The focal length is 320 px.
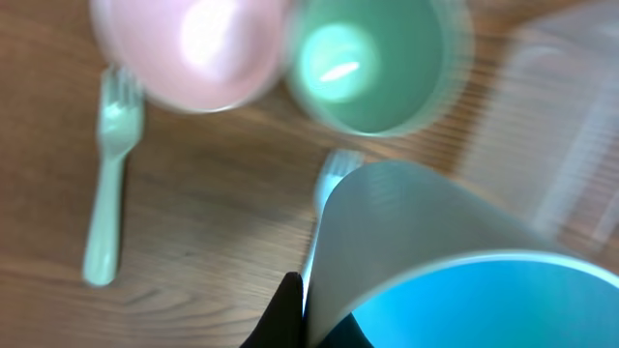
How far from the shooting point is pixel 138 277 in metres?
0.243

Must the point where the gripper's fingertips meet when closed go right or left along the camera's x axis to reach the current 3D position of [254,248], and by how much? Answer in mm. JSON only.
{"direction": "left", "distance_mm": 43}

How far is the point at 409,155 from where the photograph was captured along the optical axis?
24.1 centimetres

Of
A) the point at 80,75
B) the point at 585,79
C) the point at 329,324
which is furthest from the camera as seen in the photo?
the point at 585,79

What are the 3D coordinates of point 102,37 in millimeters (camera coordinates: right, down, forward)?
(-130, -86, 194)

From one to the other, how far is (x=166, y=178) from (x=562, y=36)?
0.306 meters

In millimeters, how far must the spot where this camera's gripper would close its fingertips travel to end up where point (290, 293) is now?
18

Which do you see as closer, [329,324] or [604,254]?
[329,324]

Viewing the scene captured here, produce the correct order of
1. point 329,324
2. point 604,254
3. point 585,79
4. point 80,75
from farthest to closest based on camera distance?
1. point 604,254
2. point 585,79
3. point 80,75
4. point 329,324

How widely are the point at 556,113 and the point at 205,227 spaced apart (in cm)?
28.8

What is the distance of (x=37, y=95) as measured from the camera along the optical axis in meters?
0.199

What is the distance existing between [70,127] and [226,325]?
0.626 ft

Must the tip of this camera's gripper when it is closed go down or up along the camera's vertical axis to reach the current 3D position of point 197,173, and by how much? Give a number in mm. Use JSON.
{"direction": "up", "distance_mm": 35}

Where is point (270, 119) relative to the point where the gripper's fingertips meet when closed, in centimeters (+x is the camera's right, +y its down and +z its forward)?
(-2.7, -7.3, 12.6)

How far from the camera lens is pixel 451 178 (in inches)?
9.86

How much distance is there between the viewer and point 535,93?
23.9 centimetres

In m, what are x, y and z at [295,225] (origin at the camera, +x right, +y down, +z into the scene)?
(-0.012, 0.039, 0.246)

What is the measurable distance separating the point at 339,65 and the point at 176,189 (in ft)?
0.479

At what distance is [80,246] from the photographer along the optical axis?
230 millimetres

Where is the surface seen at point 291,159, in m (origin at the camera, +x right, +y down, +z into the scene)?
(-0.014, -0.011, 0.231)

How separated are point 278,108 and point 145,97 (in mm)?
88

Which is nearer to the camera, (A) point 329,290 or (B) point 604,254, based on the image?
(A) point 329,290

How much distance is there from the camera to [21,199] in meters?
0.215

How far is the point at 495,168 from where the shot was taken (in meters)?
0.253

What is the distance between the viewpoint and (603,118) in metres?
0.252

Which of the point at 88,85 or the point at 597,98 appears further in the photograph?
the point at 597,98

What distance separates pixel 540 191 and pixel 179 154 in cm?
29.2
